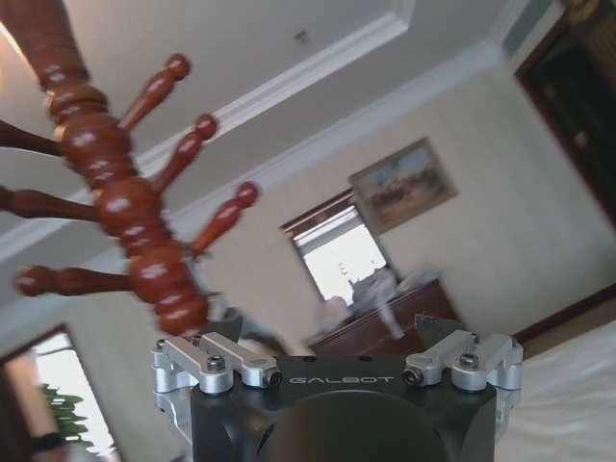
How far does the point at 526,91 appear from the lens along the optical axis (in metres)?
3.377

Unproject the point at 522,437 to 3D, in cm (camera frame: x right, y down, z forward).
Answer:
(58.7, 55.7, 104.1)

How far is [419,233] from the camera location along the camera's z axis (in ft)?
11.309

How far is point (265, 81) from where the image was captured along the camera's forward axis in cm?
256.8

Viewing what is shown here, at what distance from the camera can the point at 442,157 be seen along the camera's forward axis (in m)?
3.480

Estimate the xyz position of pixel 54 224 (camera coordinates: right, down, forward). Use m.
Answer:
(-1.850, -0.084, 2.720)

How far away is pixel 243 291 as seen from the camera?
11.735 ft

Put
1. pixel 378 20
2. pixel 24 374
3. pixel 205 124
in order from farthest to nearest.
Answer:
pixel 24 374
pixel 378 20
pixel 205 124

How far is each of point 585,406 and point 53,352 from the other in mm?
4377

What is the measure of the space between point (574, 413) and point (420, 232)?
2.491 meters

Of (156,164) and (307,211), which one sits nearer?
(156,164)

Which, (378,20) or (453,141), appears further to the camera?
(453,141)

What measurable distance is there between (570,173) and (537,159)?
0.993 feet

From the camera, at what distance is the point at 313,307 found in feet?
11.459

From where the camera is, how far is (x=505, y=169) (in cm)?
340.8

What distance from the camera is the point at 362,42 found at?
260.1cm

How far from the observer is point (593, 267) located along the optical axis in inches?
128.12

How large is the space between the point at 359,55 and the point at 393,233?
5.098ft

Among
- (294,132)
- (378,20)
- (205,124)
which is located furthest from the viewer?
(294,132)

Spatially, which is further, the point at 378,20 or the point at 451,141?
the point at 451,141

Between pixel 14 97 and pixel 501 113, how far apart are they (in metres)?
3.589

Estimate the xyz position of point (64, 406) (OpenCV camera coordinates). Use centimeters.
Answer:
(-246.0, 170.3, 375.5)

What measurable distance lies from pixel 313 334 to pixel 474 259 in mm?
1602
